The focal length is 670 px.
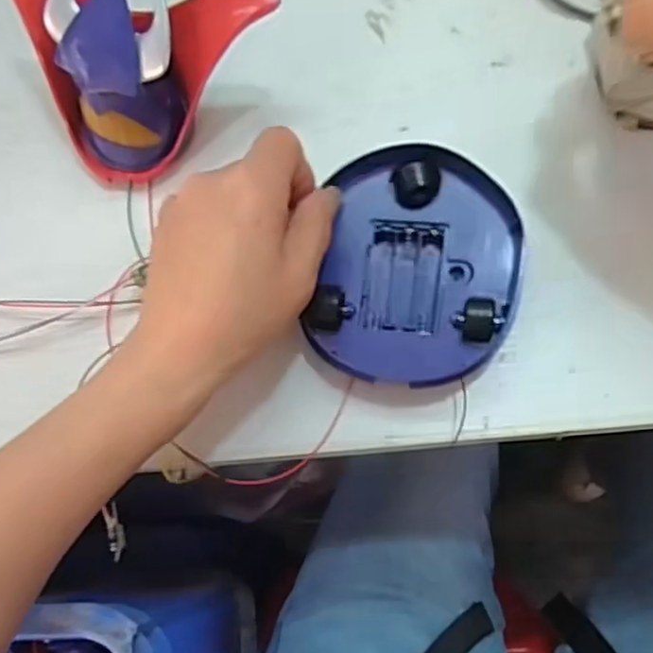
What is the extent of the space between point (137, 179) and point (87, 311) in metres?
0.07

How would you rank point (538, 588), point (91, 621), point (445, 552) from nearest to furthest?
point (91, 621) → point (445, 552) → point (538, 588)

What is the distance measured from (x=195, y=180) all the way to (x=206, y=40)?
0.08 meters

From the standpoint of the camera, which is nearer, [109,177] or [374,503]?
[109,177]

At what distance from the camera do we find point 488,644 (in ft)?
1.54

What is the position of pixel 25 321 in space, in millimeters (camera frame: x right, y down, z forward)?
(-152, -1, 341)

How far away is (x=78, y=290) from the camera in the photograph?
37.3cm

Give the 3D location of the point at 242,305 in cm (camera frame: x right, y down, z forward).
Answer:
(-3.4, -0.7, 26.9)

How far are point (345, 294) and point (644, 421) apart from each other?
0.16 m

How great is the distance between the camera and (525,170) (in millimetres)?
359

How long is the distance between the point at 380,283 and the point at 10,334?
0.609ft

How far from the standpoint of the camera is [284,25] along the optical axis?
0.39 metres

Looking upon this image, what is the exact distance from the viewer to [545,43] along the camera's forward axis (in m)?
0.37

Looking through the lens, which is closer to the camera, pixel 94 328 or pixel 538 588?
pixel 94 328

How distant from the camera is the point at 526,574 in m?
0.90

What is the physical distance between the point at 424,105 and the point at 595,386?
17.0 centimetres

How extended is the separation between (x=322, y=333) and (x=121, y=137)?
0.14m

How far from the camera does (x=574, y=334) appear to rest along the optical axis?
33.5cm

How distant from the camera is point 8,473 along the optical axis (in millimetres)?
241

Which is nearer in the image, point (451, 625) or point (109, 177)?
point (109, 177)

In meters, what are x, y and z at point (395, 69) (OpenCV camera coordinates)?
(0.036, -0.132, 0.380)

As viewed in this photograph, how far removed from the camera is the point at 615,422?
32.4 cm

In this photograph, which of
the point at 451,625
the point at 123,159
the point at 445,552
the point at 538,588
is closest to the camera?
the point at 123,159
